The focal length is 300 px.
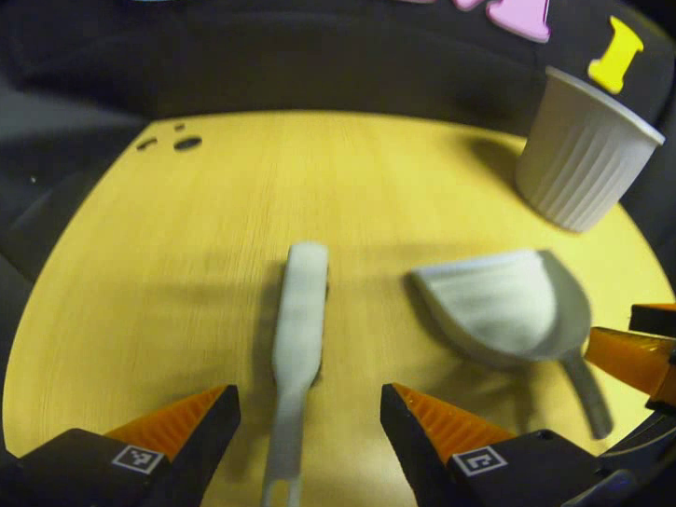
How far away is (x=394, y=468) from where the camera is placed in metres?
0.173

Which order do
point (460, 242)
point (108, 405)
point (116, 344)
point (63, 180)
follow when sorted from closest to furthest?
point (108, 405) → point (116, 344) → point (460, 242) → point (63, 180)

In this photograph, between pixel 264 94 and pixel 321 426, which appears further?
pixel 264 94

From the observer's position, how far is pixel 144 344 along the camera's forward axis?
8.56 inches

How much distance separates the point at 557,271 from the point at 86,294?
21.96 inches

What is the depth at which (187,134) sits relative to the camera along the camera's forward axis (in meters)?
0.454

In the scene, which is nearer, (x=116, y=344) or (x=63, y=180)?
(x=116, y=344)

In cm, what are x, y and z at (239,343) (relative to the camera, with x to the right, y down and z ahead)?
(-8.3, 8.7, 23.3)

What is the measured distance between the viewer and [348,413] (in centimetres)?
20.4

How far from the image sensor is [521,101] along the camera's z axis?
0.458 m

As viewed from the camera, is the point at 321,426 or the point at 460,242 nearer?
the point at 321,426

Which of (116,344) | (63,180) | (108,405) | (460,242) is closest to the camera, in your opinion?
(108,405)

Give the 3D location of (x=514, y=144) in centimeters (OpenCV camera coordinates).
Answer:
(39.7, -27.0, 53.8)

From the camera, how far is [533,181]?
381 millimetres

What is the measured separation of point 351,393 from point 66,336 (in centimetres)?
29.4

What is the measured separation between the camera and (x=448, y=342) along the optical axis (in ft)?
0.823

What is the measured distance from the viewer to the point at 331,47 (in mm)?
374

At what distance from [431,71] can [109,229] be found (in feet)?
1.904

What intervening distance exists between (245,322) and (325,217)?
0.161 meters

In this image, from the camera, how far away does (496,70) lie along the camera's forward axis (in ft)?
1.321

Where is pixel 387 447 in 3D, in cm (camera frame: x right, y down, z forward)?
(4.4, 17.2, 18.6)

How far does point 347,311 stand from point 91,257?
30.6cm

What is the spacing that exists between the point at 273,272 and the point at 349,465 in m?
0.210
